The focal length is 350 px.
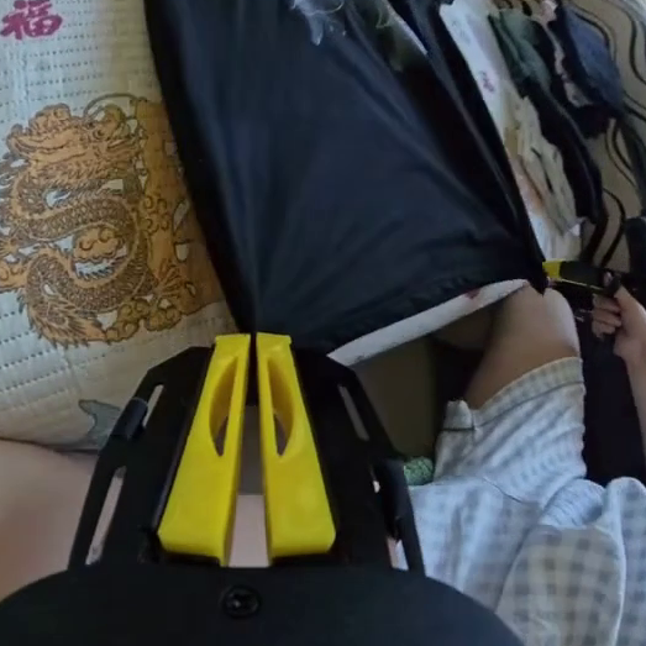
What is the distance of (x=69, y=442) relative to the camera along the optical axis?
0.582 feet

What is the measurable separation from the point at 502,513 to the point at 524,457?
8.7 cm

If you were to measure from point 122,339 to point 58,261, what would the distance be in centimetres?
6.2

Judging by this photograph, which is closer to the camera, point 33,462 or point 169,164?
point 33,462

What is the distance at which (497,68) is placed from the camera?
1.973 ft

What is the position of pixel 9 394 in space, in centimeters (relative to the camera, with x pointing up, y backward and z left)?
(-4.2, -14.4, 18.0)

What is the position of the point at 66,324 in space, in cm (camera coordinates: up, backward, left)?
(0.0, -16.3, 14.7)

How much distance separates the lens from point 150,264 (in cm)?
19.7

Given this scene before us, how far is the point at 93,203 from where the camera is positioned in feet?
0.570

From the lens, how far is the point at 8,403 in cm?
14.4

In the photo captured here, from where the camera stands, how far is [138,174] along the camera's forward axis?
192 mm

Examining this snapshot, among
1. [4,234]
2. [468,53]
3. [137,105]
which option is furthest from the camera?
[468,53]

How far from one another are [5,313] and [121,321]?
0.071 metres

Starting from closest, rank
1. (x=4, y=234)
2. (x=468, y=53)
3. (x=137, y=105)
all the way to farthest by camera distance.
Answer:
(x=4, y=234)
(x=137, y=105)
(x=468, y=53)

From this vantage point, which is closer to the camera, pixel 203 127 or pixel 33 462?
pixel 33 462

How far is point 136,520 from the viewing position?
0.055 m

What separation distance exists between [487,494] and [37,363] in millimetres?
366

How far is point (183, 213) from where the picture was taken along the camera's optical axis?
21.1 centimetres

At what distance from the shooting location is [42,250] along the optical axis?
15.4 centimetres

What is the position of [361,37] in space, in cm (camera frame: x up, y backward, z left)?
(30.7, -30.6, -5.7)

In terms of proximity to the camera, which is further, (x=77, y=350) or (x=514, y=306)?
(x=514, y=306)

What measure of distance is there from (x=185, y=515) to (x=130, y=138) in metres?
0.229

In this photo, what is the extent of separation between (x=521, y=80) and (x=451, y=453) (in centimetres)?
84.7
